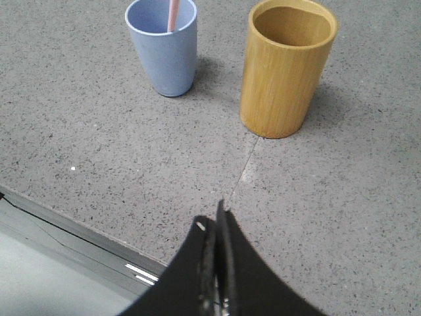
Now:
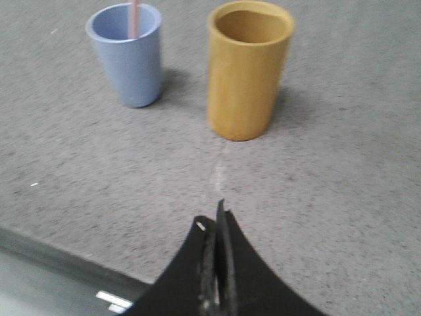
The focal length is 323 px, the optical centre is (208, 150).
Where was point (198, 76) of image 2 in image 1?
[232, 66]
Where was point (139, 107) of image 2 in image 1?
[172, 97]
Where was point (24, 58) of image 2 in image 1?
[59, 38]
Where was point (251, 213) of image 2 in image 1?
[281, 214]
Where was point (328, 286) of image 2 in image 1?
[355, 295]
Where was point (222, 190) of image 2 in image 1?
[252, 189]
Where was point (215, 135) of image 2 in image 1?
[247, 131]
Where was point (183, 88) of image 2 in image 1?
[217, 79]
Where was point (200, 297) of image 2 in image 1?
on the gripper
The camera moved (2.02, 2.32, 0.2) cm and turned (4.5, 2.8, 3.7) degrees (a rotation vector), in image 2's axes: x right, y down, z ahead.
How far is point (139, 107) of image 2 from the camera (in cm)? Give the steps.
Same point in image 1: (172, 97)
Lens distortion: small
With the camera's turn undone = (172, 97) rotated by (-4.5, -2.8, -3.7) degrees = (154, 125)
Shift in y = 125 − 107 = 18 px
Pixels from centre = 125 − 150 = -25 px
Depth = (focal length × move down − pixels from centre × move ahead) ÷ shift = (323 × 2.32 − (-25) × 0.2) ÷ 18 = (749.36 − (-5)) ÷ 18 = 754.36 ÷ 18 = 41.9 cm
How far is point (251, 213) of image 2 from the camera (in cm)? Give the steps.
Same point in image 1: (281, 214)
Lens distortion: small
With the camera's turn undone = (281, 214) rotated by (-4.5, -2.8, -3.7) degrees = (271, 236)
Shift in y = 236 − 213 = 23 px
Pixels from centre = 236 − 150 = 86 px
Depth = (focal length × move down − pixels from centre × move ahead) ÷ shift = (323 × 2.32 − 86 × 0.2) ÷ 23 = (749.36 − 17.2) ÷ 23 = 732.16 ÷ 23 = 31.8 cm
